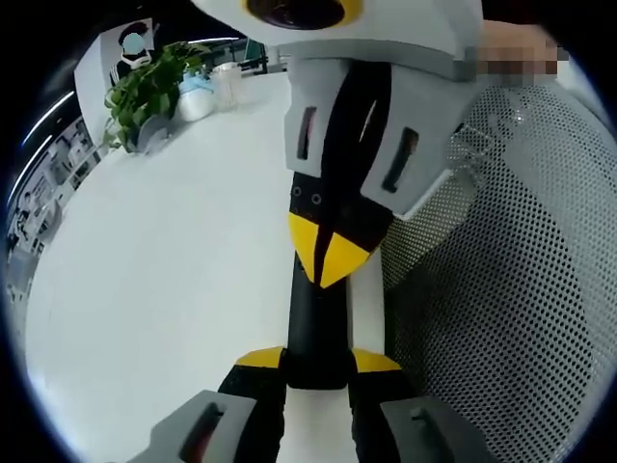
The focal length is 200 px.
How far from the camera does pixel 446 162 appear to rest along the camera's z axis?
6.1cm

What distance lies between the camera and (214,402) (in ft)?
0.16

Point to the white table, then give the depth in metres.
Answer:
[154, 280], 0.154 metres

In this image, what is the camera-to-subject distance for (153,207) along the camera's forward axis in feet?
0.70

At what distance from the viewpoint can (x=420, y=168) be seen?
6.8cm

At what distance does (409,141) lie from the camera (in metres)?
0.07

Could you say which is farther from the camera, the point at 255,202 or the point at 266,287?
the point at 255,202

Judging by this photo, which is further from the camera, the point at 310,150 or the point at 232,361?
the point at 232,361

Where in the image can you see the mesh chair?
(511, 289)

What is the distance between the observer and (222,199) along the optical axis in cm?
21.3

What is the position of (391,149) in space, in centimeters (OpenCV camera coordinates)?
(2.9, -3.9, 7.1)

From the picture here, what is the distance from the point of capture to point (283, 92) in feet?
1.66

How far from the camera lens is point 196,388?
105 millimetres

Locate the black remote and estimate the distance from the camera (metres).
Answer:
[316, 333], 0.125 metres

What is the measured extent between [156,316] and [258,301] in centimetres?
10.5

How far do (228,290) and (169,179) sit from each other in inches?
9.37

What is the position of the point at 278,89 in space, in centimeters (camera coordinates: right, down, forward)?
(-14.0, -54.4, 54.0)

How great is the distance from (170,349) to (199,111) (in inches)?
22.64

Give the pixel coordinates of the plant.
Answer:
[145,92]

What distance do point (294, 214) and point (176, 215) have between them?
0.18 m
